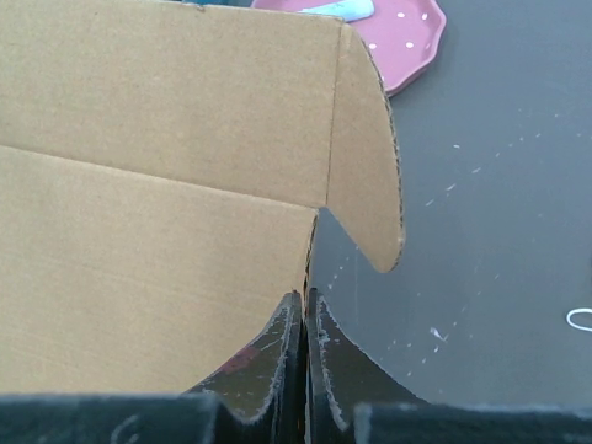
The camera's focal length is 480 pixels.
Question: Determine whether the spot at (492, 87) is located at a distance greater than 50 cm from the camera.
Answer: No

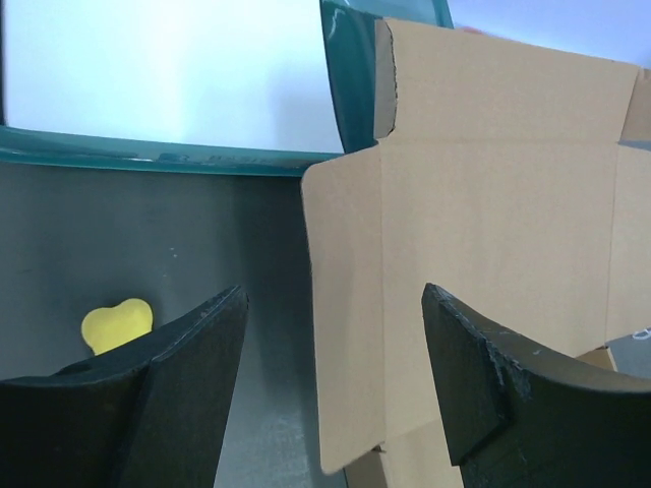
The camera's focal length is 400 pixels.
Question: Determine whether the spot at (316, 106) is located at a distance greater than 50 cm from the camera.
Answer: No

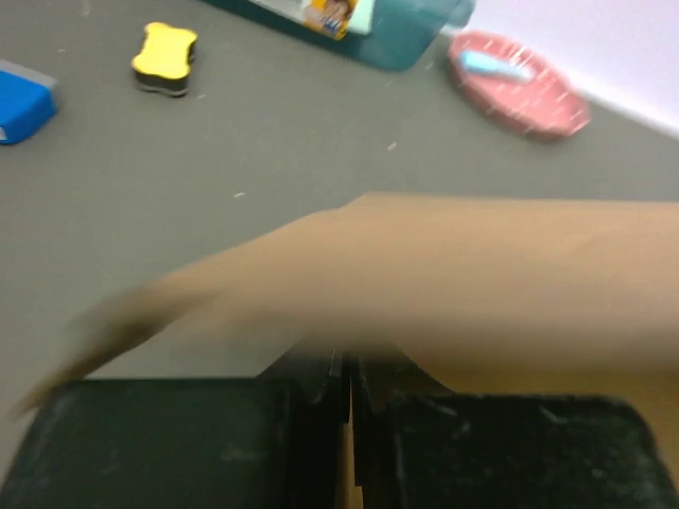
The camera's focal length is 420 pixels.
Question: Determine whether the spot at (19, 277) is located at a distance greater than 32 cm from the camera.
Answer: No

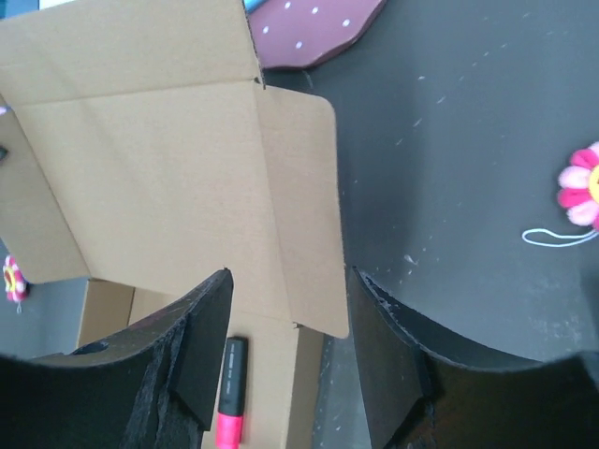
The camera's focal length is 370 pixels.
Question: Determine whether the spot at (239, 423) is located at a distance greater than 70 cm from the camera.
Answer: No

